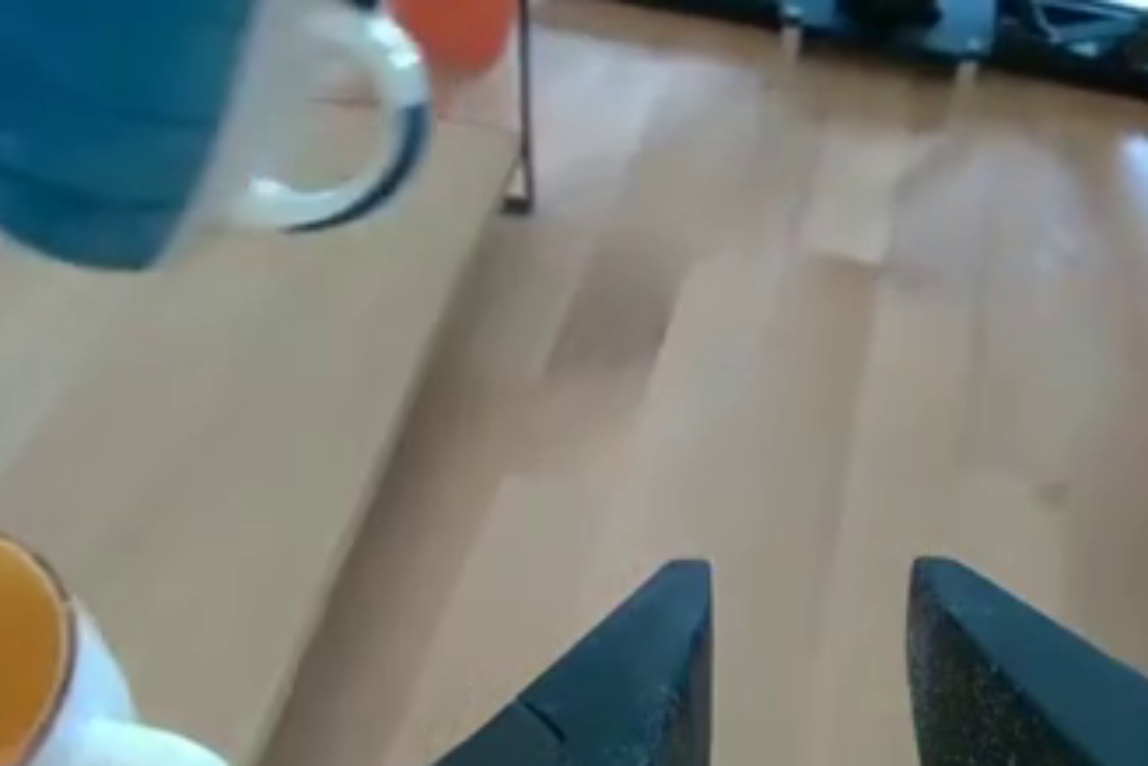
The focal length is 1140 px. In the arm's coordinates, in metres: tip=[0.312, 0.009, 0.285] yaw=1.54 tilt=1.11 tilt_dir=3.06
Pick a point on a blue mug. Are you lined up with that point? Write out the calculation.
Blue mug: pixel (131, 5)
Spot straight below the gripper: below the picture
Error right in the picture ≈ -0.127 m
Error up in the picture ≈ 0.163 m
Picture right, in the arm's axes = (cos(yaw), sin(yaw)) = (cos(1.54), sin(1.54)) = (0.031, 1.000)
Picture up, in the arm's axes = (-sin(yaw), cos(yaw)) = (-1.000, 0.031)
Move = error right * picture right + error up * picture up = -0.127 * (0.031, 1.000) + 0.163 * (-1.000, 0.031) = (-0.167, -0.122) m
New position = tip + move = (0.312, 0.009) + (-0.167, -0.122) = (0.145, -0.113) m
Length of the move = sqrt((-0.167)^2 + (-0.122)^2) = 0.207 m
Lined up (within 0.02 m)? 0.207 >= 0.02, so no
